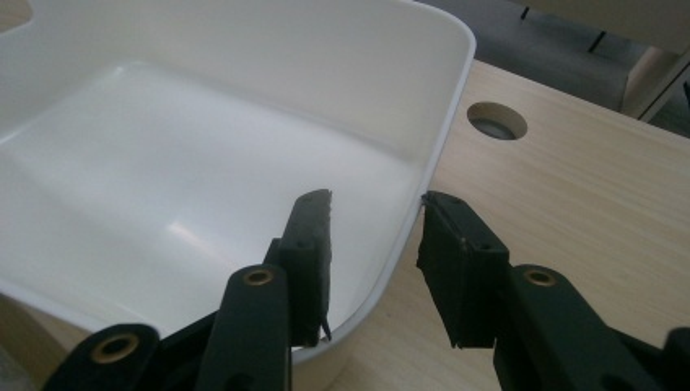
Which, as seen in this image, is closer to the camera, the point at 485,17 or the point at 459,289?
the point at 459,289

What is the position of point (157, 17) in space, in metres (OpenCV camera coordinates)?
(-0.142, -0.135, 0.266)

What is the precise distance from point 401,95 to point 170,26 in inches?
7.23

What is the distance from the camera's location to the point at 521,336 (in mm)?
62

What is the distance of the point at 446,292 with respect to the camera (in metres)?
0.082

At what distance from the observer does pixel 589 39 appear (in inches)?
75.90

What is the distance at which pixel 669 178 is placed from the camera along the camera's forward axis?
0.265 m

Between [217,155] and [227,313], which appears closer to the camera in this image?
[227,313]

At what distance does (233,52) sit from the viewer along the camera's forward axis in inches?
10.15

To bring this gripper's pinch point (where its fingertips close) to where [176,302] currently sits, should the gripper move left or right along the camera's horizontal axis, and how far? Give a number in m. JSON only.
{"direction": "left", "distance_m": 0.093}

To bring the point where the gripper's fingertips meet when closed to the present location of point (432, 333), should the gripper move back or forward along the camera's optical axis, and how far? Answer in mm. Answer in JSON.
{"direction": "forward", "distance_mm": 64}

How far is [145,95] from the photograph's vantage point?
0.876 feet

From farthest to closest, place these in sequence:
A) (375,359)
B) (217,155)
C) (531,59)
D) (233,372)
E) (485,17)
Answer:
1. (485,17)
2. (531,59)
3. (217,155)
4. (375,359)
5. (233,372)

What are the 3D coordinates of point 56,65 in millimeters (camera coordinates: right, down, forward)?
(-201, -90, 244)

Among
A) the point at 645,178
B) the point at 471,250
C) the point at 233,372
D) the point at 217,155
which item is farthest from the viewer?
the point at 645,178

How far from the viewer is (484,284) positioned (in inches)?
2.89

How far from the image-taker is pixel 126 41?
27.1cm

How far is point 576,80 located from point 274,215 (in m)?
1.939

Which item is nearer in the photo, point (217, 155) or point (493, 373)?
point (493, 373)

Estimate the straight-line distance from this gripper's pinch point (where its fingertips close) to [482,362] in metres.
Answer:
0.110

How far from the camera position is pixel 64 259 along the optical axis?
0.613 feet

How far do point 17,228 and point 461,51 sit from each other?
26.3cm

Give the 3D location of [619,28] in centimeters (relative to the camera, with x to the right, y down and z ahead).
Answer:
(95.2, -57.8, 121.8)

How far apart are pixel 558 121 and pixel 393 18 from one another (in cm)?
19.0

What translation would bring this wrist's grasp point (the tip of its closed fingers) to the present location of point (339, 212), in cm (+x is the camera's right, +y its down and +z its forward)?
(-1.2, 0.4, 10.4)

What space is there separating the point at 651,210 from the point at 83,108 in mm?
408

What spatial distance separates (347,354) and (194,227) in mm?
112
